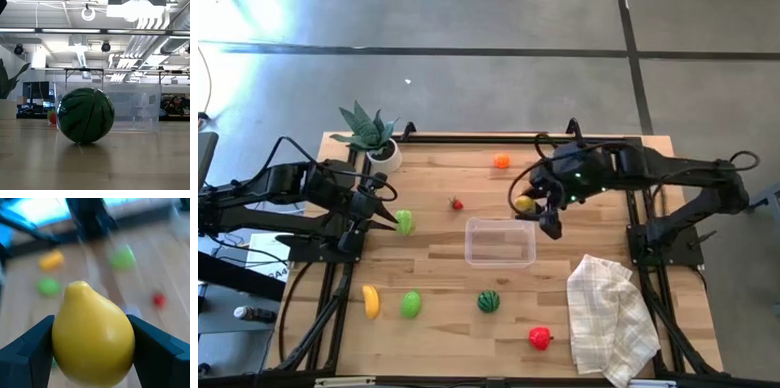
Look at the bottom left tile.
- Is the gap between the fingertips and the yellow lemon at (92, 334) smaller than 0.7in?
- no
